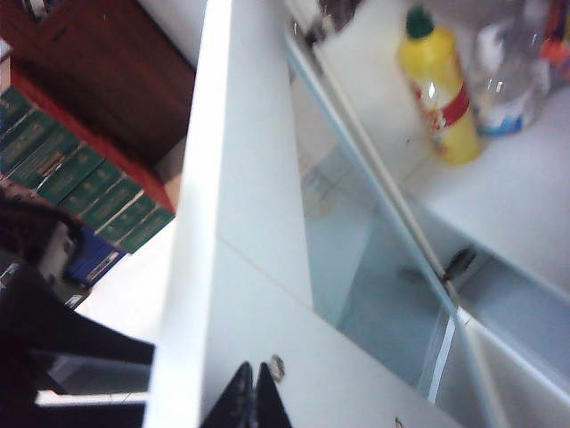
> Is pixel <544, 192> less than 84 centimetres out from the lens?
yes
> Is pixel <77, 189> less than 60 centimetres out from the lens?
no
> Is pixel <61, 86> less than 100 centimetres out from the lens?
no
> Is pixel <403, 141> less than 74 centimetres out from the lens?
yes
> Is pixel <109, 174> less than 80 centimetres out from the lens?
no
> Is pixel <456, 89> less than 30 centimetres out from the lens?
no
